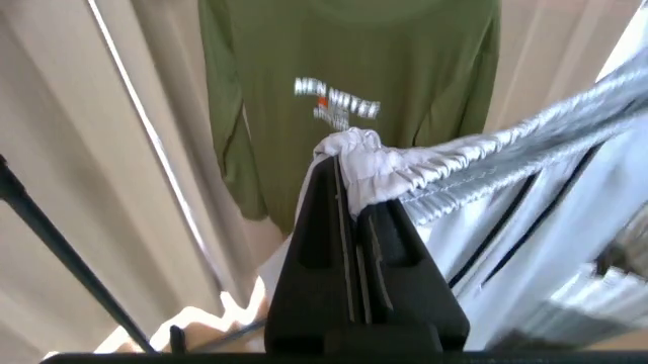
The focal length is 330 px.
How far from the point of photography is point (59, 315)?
83.8 cm

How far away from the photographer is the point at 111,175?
676mm

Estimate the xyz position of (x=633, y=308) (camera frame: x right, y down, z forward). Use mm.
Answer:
(617, 256, 651)

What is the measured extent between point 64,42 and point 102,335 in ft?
2.825

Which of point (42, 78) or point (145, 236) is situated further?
point (145, 236)

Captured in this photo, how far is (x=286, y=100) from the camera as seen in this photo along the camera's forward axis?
1.870 feet

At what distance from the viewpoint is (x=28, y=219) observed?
17.84 inches

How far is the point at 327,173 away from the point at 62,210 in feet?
2.411

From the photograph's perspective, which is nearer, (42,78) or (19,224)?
(42,78)

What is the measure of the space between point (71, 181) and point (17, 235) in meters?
0.176

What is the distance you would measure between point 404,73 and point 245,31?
25.4cm

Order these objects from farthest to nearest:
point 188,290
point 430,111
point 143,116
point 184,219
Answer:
point 188,290
point 184,219
point 143,116
point 430,111

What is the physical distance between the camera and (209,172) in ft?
2.393

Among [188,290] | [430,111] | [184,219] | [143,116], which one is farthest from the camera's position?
[188,290]

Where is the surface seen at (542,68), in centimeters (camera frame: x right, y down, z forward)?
(65.9, -33.1, 98.2)

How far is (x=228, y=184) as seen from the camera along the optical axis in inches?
29.64

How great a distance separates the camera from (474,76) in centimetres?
42.8

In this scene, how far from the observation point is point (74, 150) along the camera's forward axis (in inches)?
24.47

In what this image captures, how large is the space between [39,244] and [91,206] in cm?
14.9

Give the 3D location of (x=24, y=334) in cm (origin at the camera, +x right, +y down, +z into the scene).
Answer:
(-73.6, 38.8, 83.0)

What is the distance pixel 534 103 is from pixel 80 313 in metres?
1.474

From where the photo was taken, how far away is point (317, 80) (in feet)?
1.729

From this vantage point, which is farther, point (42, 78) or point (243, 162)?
point (243, 162)
